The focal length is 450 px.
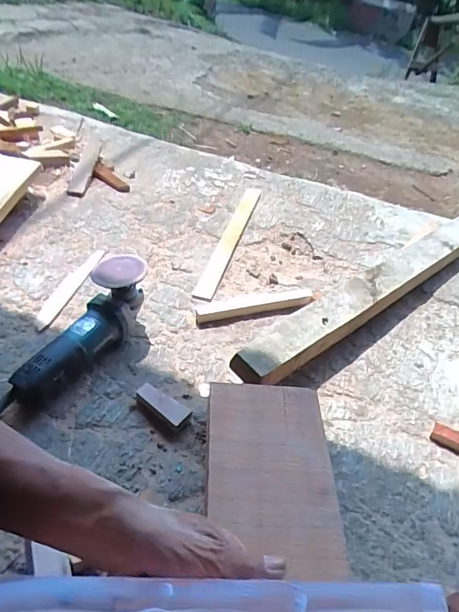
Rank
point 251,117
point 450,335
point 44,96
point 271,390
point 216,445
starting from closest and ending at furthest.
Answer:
point 216,445 < point 271,390 < point 450,335 < point 44,96 < point 251,117

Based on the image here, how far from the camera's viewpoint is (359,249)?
3.491ft

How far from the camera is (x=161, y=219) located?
3.497 feet

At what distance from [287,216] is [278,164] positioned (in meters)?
0.507

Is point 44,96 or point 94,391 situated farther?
point 44,96

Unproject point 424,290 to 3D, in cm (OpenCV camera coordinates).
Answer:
(40.9, -3.2, 95.1)

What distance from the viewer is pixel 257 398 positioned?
0.630m

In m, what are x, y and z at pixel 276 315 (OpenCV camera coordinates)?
(0.088, 0.018, 0.855)

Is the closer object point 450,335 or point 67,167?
point 450,335

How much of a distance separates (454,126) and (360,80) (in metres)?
0.573

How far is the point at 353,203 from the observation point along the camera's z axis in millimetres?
1215

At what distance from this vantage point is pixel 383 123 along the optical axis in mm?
2178

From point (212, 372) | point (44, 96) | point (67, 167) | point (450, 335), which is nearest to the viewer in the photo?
point (212, 372)

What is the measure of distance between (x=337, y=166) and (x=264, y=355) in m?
1.180

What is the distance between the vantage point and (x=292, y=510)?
0.517 meters

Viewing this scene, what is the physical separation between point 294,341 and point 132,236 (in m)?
0.487

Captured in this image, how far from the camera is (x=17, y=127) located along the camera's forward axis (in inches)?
48.94

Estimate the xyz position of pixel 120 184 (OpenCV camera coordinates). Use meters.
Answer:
(-0.273, -0.305, 1.138)

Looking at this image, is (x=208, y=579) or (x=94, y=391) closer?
(x=208, y=579)

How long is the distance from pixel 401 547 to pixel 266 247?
654mm

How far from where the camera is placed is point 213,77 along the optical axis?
2346 mm

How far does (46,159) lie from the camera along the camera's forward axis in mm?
1167

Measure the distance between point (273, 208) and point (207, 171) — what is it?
0.242 m
